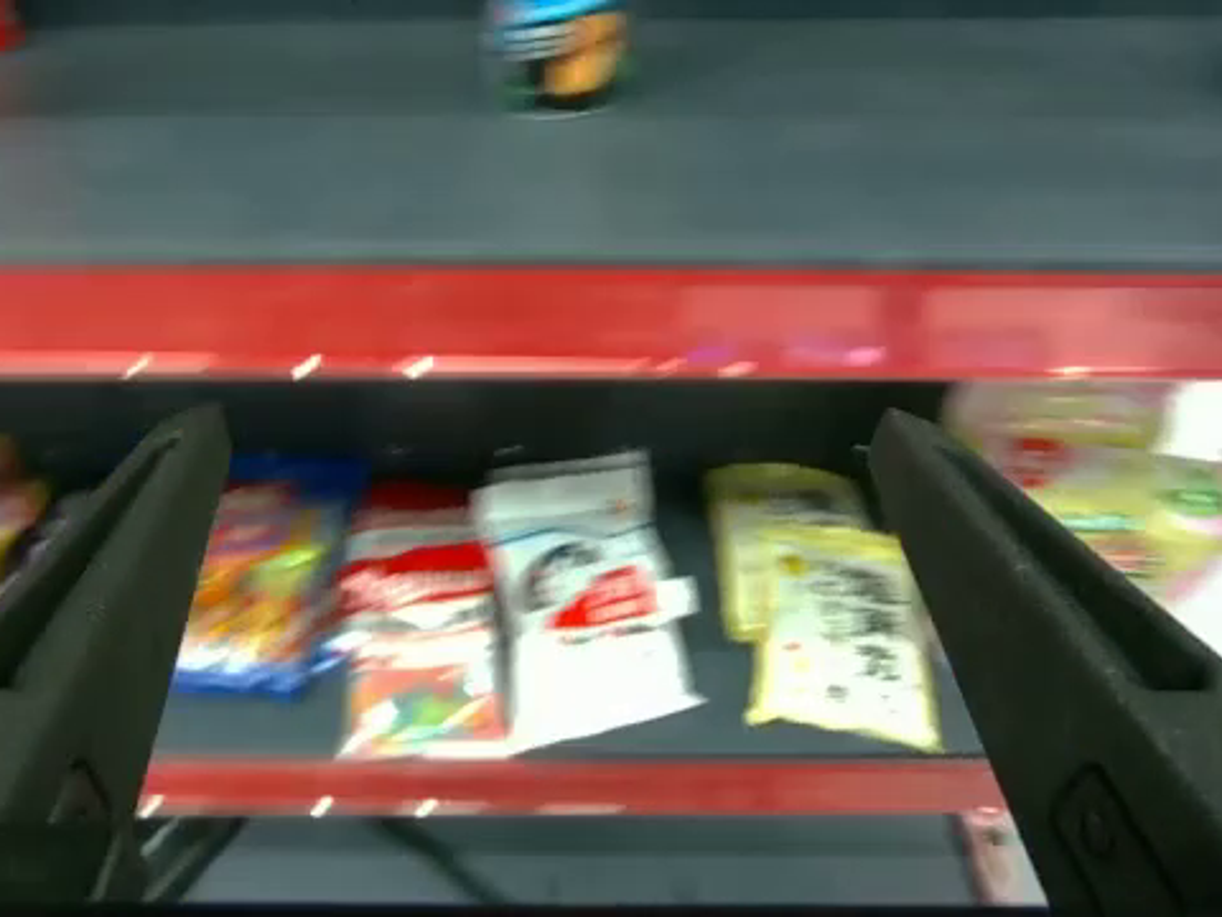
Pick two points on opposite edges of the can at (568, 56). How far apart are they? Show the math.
True size ≈ 6.6 cm
Edges: (492, 56), (625, 56)
Apparent size = 625 − 492 = 133 px
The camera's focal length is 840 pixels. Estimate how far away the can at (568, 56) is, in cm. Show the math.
Distance from the camera = focal length × true size ÷ apparent size = 840 × 6.6 ÷ 133 = 41.7 cm
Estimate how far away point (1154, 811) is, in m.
0.071
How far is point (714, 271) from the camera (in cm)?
31.3
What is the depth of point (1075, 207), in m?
0.340
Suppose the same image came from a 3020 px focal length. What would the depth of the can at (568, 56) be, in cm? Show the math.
Distance from the camera = focal length × true size ÷ apparent size = 3020 × 6.6 ÷ 133 = 149.9 cm
